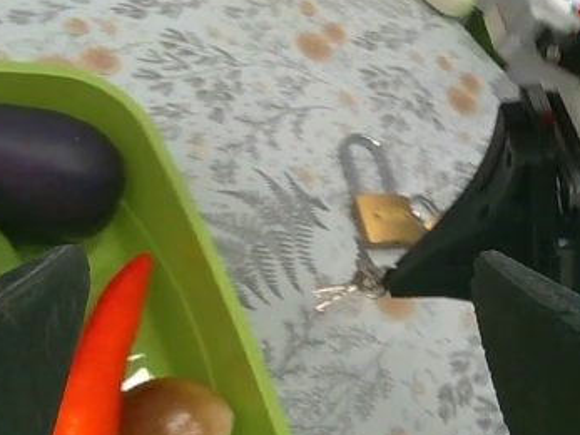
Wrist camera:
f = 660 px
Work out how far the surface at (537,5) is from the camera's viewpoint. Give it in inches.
9.8
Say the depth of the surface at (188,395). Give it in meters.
0.354
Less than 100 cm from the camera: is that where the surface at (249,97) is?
yep
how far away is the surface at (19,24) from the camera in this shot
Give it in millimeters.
504
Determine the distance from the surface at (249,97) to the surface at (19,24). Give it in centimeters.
19.6
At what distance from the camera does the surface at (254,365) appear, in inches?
14.2
